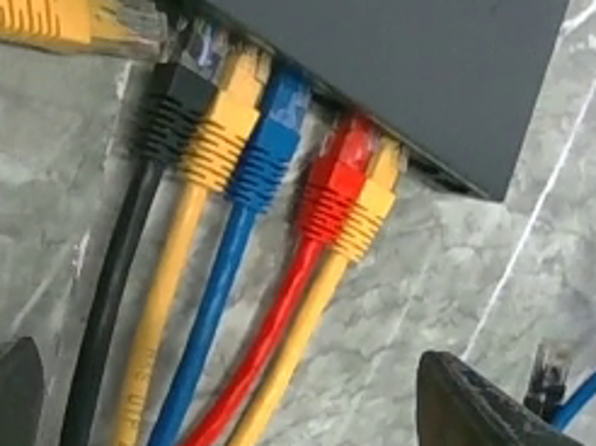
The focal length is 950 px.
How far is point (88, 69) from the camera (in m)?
0.212
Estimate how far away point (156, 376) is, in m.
0.239
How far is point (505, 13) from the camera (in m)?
0.272
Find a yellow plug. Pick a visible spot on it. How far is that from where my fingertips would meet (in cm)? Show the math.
Where the fingertips would meet: pixel (222, 369), depth ~ 14.9 cm
Yellow plug: pixel (228, 122), depth ~ 22.0 cm
Ahead = object depth - fingertip depth = 22.0 - 14.9 = 7.1 cm
Right of the fingertips ~ -0.1 cm
Down from the fingertips ~ -4.9 cm
Straight-line distance = sqrt(ahead**2 + right**2 + down**2) = sqrt(7.1**2 + (-0.1)**2 + (-4.9)**2) = 8.6 cm
